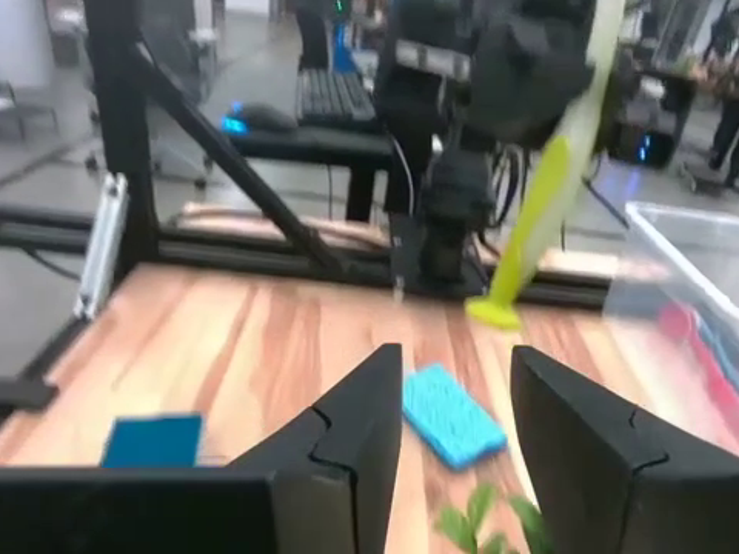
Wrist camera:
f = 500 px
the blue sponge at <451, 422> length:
10 centimeters.
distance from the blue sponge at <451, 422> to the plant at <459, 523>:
18 centimeters.
